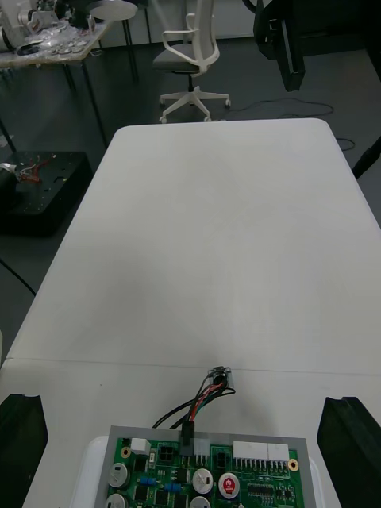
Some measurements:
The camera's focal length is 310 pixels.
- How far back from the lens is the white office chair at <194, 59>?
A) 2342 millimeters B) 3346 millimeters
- A)
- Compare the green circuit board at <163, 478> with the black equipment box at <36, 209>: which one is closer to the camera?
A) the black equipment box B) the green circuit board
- B)
